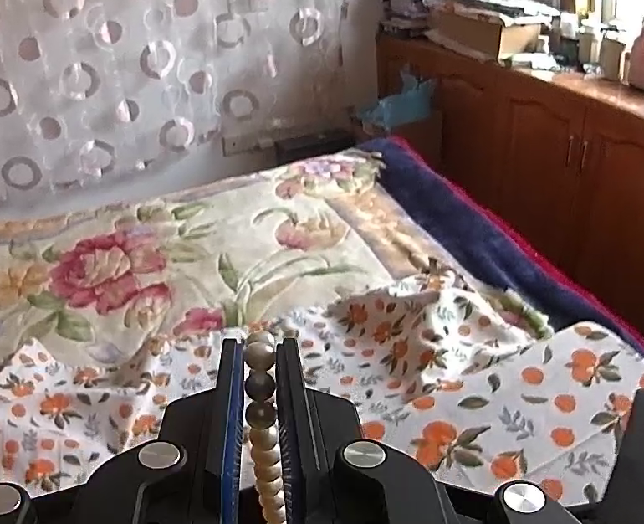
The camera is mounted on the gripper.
Distance of pixel [130, 79] from the lens? Round it. Answer: 1.8 m
Between pixel [209, 177] and pixel [408, 317], what's closest to the camera? Answer: Pixel [408, 317]
nearer the camera? pixel [82, 375] or pixel [480, 87] Answer: Pixel [82, 375]
Give me the range from the camera to pixel [84, 167]. Round it. Answer: 1.9 m
